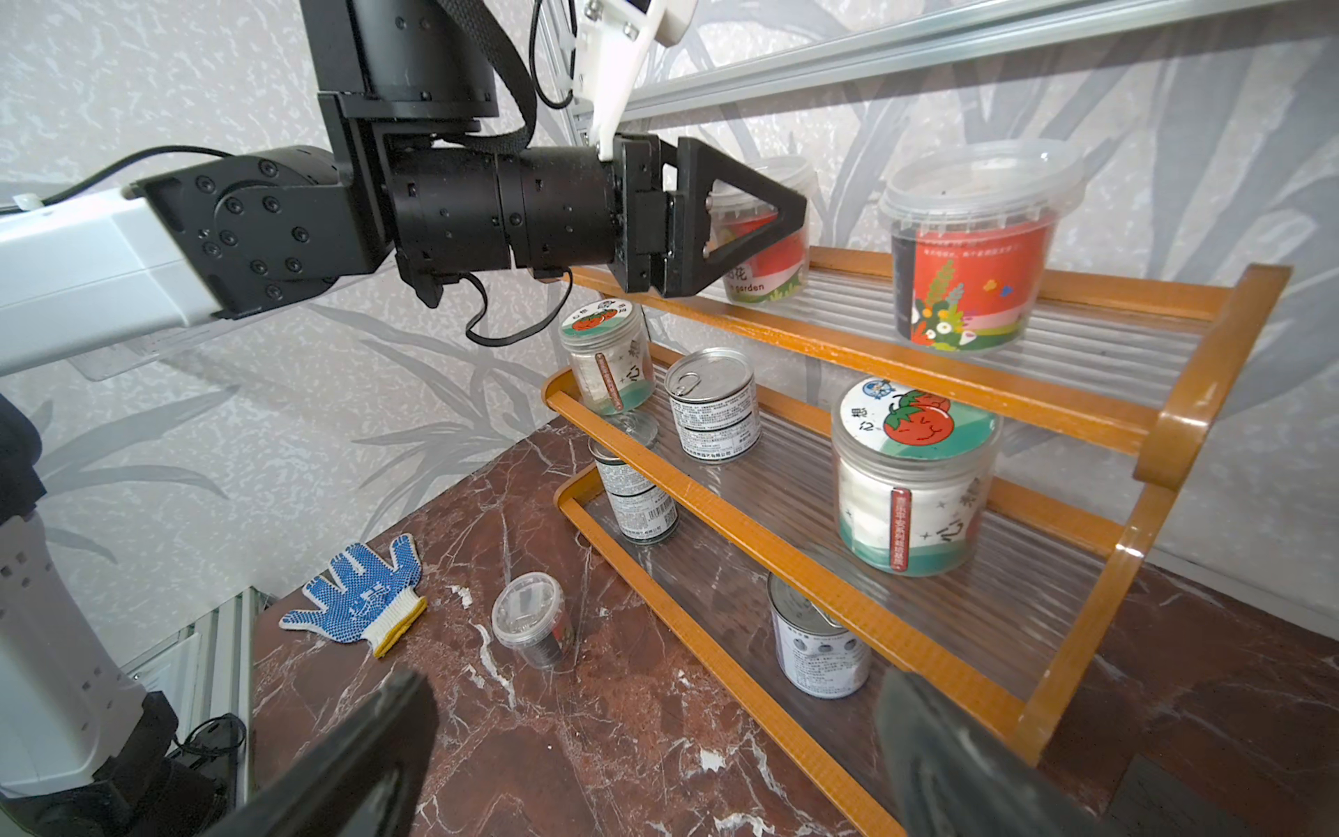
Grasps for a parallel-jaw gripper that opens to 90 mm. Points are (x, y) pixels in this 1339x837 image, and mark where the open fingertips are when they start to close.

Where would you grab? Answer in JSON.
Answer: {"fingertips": [[665, 417], [766, 392]]}

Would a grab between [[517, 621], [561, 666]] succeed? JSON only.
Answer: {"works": false, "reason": "finger_hits_object"}

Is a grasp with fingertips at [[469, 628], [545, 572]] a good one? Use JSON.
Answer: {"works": false, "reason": "slips"}

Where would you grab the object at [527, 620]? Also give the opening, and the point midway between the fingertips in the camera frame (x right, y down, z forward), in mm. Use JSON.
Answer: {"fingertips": [[498, 658], [575, 593]], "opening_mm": 89, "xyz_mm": [-116, 189, 469]}

